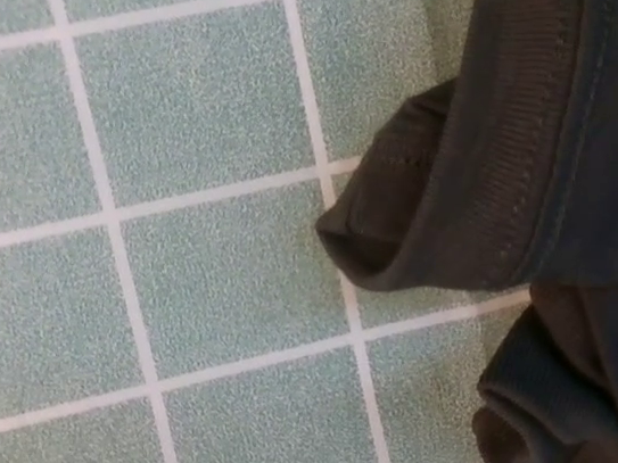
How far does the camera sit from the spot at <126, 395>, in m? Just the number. 0.232
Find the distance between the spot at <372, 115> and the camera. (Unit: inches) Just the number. 9.2
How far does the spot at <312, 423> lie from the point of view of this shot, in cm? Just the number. 23.9
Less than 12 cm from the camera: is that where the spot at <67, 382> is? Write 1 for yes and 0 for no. 0
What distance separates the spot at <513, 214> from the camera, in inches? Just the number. 7.6
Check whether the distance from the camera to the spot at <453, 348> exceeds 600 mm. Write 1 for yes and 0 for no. 0
